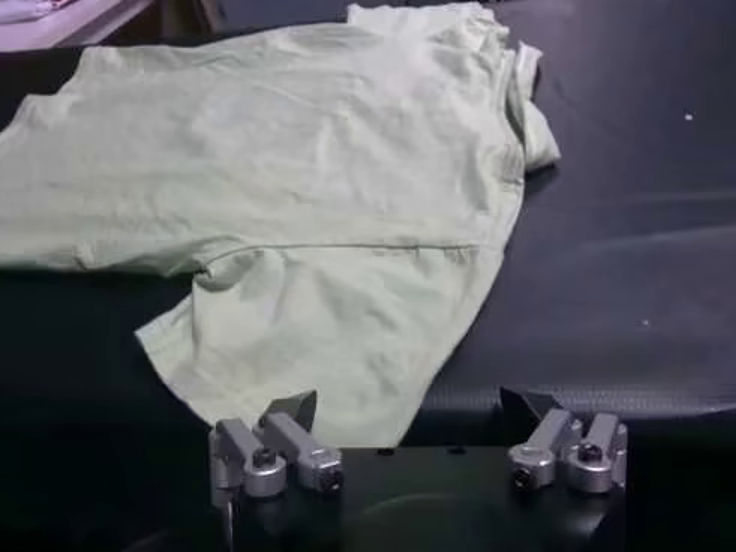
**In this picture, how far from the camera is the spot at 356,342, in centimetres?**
25.7 cm

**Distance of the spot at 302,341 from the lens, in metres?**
0.261 m

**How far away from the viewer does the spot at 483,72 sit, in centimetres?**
42.3 cm

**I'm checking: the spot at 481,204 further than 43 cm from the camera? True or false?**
false

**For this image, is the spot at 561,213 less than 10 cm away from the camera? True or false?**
false

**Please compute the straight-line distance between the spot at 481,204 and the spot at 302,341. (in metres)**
0.146 m

